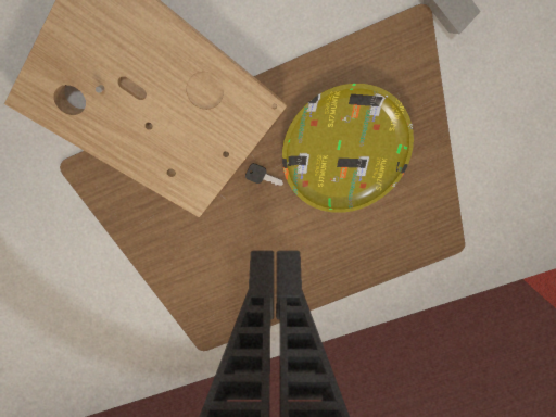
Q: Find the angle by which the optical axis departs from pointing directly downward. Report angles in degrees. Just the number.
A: 29
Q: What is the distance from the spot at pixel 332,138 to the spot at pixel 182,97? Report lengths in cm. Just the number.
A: 17.6
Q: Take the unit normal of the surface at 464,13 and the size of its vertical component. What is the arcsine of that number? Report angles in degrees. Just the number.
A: 90
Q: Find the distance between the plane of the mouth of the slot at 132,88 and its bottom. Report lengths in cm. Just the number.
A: 1.0
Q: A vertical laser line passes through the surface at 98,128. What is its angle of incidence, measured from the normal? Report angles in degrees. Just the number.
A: 0
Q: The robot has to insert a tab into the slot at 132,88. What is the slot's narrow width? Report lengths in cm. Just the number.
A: 1.2
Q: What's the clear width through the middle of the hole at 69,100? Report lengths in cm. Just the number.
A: 2.9
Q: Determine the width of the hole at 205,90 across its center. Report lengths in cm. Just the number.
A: 3.7
